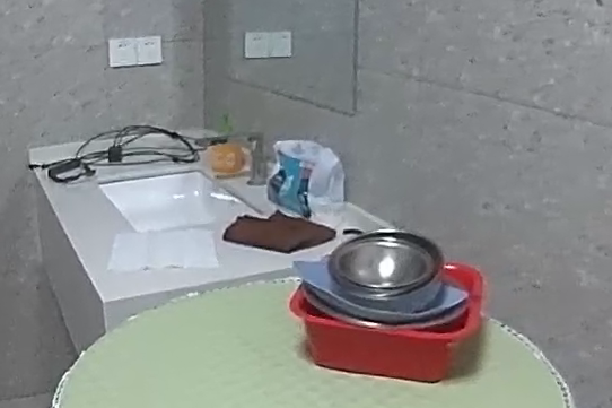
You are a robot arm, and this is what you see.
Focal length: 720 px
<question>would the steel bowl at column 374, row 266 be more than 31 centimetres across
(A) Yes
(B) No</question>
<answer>B</answer>
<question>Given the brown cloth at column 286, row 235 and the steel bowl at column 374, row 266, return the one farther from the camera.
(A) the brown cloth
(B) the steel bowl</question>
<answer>A</answer>
